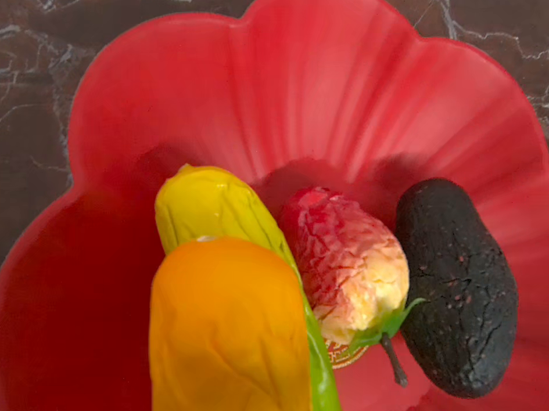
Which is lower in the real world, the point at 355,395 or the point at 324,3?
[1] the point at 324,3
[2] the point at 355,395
[2] the point at 355,395
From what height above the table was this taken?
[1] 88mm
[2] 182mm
[2] 182mm
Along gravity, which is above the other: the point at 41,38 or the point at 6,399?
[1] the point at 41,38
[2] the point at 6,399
[2] the point at 6,399
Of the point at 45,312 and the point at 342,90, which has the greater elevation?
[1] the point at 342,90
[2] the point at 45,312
[2] the point at 45,312
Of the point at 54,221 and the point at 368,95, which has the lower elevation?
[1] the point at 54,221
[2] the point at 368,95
[2] the point at 368,95
